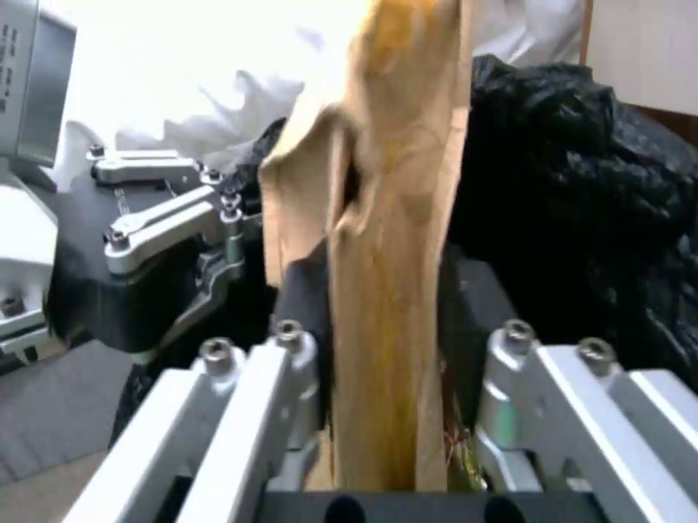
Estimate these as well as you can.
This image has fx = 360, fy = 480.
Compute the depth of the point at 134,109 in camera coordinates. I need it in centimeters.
41.7 centimeters
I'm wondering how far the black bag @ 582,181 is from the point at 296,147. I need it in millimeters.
116 millimeters
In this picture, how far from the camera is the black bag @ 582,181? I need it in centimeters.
14.4 centimeters
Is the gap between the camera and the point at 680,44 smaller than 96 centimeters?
yes
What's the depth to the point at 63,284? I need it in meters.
0.129 meters
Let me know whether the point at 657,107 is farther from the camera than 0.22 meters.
yes
